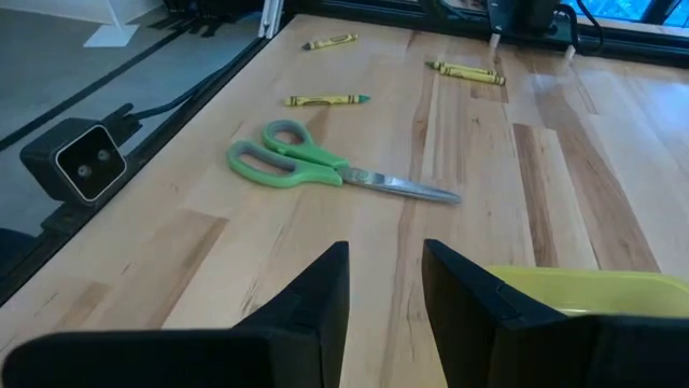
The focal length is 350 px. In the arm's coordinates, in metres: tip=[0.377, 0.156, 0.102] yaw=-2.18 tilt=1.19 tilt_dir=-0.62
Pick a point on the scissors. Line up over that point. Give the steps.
Scissors: pixel (312, 165)
Going straight down, the gripper lands at: (366, 381)
Error right in the picture ≈ -0.040 m
Error up in the picture ≈ 0.160 m
Picture right, in the arm's axes = (cos(yaw), sin(yaw)) = (cos(-2.18), sin(-2.18)) = (-0.572, -0.820)
Picture up, in the arm's axes = (-sin(yaw), cos(yaw)) = (0.820, -0.572)
Move = error right × picture right + error up × picture up = -0.040 × (-0.572, -0.820) + 0.160 × (0.820, -0.572) = (0.154, -0.059) m
Goal = tip + move = (0.377, 0.156) + (0.154, -0.059) = (0.531, 0.097) m
Length of the move = √(0.154² + (-0.059)²) = 0.165 m
Lined up before moving (within 0.02 m)? 0.165 ≥ 0.02, so no
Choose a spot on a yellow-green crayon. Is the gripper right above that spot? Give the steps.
Yellow-green crayon: pixel (340, 39)
Going straight down, the gripper lands at: (366, 381)
Error right in the picture ≈ -0.022 m
Error up in the picture ≈ 0.428 m
Picture right, in the arm's axes = (cos(yaw), sin(yaw)) = (cos(-2.18), sin(-2.18)) = (-0.572, -0.820)
Picture up, in the arm's axes = (-sin(yaw), cos(yaw)) = (0.820, -0.572)
Move = error right × picture right + error up × picture up = -0.022 × (-0.572, -0.820) + 0.428 × (0.820, -0.572) = (0.364, -0.227) m
Goal = tip + move = (0.377, 0.156) + (0.364, -0.227) = (0.741, -0.071) m
Length of the move = √(0.364² + (-0.227)²) = 0.429 m
Lined up (within 0.02 m)? 0.429 ≥ 0.02, so no
